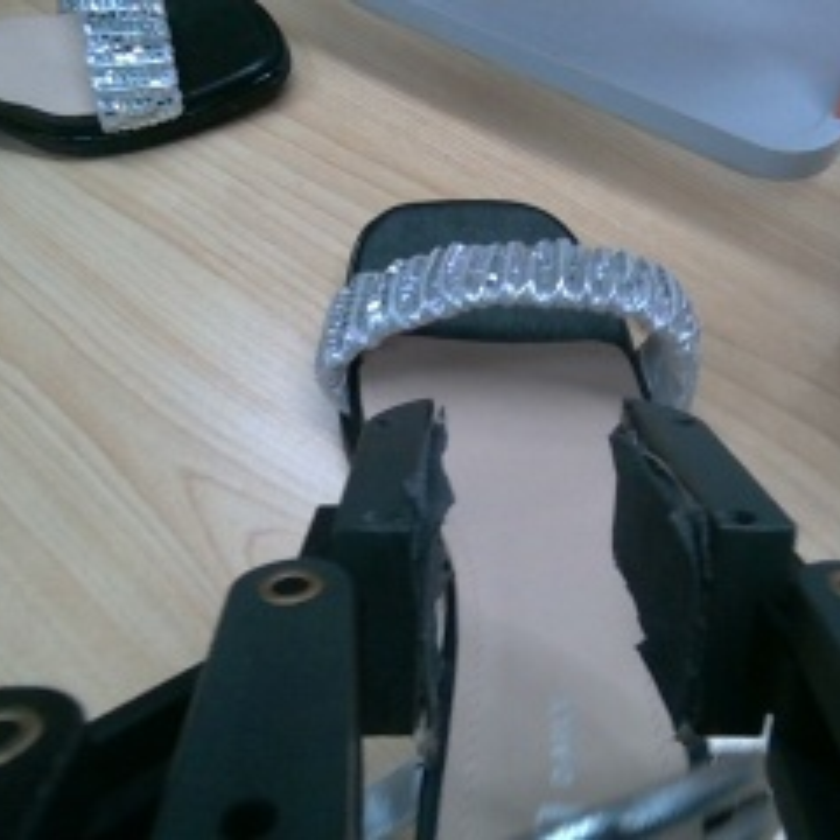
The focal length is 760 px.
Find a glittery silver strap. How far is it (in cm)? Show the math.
Pixel: (127, 36)
Edge pixels: (90, 66), (173, 50)
Apparent size = sqrt((173 - 90)^2 + (66 - 50)^2) = 85 px
Actual size: about 2.9 cm
Depth = focal length * actual size / apparent size = 760 * 2.9 / 85 = 25.9 cm
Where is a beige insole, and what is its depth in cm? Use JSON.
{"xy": [561, 726], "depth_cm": 15.2}
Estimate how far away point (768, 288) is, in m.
0.242
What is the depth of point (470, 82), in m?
0.307
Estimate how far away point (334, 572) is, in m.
0.072
